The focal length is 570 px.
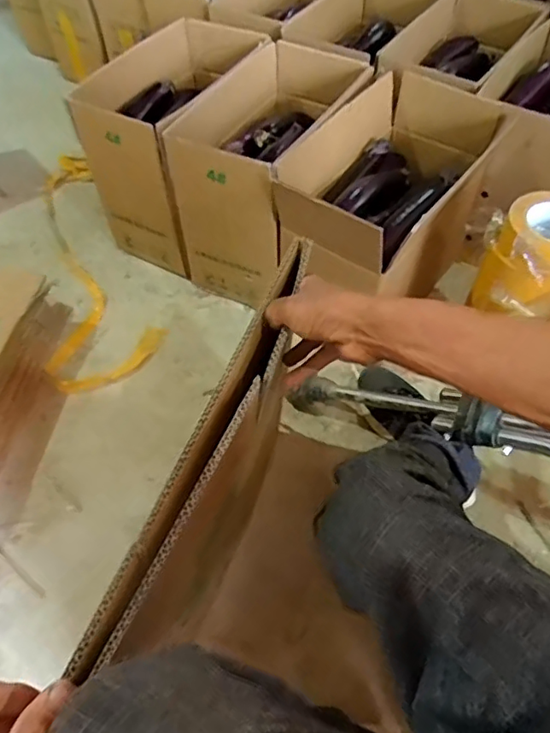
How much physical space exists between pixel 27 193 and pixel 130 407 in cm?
69.0

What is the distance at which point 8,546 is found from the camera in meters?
0.841

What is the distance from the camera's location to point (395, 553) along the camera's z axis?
0.442m

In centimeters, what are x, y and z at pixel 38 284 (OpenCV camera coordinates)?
(-40.2, -14.0, 96.9)

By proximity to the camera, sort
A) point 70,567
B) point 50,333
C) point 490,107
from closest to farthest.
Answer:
point 70,567, point 490,107, point 50,333

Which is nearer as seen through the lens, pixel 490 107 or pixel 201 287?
pixel 490 107

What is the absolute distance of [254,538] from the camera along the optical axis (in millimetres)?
836

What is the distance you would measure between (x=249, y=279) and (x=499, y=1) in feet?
2.696

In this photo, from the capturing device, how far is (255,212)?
3.026 ft

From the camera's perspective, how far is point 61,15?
59.03 inches

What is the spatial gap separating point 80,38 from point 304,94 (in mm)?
781

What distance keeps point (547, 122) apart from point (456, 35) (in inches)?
21.46

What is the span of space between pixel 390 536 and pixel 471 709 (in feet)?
0.426

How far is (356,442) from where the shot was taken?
3.124ft

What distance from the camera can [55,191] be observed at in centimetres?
136.0

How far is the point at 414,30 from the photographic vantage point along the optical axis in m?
1.290

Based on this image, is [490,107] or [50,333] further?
[50,333]

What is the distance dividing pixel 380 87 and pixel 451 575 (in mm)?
913

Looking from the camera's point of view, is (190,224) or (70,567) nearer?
(70,567)

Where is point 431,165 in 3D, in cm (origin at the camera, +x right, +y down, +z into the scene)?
(29.6, -38.0, 107.6)

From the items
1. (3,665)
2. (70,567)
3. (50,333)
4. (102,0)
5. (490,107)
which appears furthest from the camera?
(102,0)

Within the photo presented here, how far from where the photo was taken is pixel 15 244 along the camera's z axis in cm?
132.6

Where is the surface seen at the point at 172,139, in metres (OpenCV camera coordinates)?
(-0.158, -0.351, 0.881)
